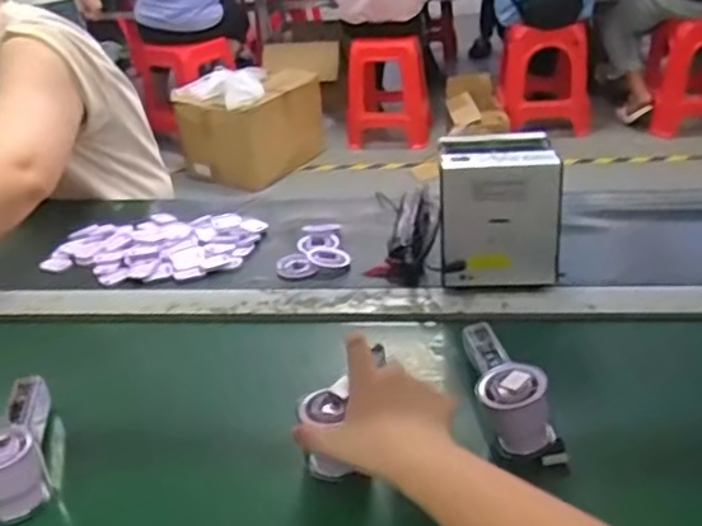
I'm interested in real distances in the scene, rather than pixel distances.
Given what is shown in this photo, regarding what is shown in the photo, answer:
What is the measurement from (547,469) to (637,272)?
0.565m

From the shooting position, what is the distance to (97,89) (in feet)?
3.637

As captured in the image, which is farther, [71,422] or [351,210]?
[351,210]

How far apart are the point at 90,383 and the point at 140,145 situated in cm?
56.7

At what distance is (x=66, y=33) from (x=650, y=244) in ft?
3.038

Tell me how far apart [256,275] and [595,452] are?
1.618 ft

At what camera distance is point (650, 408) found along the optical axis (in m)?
0.828

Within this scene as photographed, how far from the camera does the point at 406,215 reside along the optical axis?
944 millimetres

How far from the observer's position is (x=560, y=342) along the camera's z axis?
904mm

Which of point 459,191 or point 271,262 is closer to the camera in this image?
point 459,191

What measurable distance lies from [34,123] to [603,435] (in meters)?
0.850

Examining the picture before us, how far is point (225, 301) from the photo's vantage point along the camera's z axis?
81.5 cm

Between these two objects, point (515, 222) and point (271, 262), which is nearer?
point (515, 222)

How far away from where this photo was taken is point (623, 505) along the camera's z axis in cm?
90.7

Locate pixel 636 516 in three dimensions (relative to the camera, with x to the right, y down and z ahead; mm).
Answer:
(362, 322, 898)

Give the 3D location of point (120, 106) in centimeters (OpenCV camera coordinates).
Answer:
(-38.2, -26.0, 117.0)

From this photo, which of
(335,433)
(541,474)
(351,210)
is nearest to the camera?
(335,433)

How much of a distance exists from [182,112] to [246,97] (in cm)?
28.0

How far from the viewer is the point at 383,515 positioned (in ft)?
1.816

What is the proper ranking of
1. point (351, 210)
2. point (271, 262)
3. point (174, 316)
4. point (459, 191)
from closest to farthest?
point (459, 191) → point (174, 316) → point (271, 262) → point (351, 210)

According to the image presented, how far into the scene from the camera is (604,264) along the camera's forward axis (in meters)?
1.121

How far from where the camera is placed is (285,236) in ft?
3.155

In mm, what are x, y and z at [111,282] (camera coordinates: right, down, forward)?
(-302, 25, 890)
